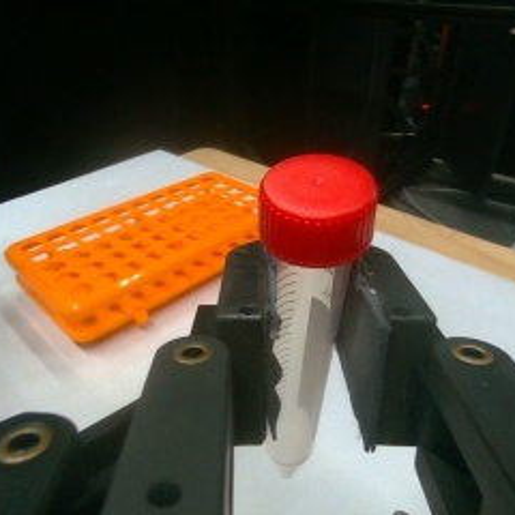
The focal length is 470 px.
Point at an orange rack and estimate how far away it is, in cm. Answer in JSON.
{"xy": [116, 262], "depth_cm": 38.3}
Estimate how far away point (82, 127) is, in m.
1.203
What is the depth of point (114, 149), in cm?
132.0
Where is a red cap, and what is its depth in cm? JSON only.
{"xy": [318, 187], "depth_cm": 8.1}
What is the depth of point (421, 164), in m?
2.125
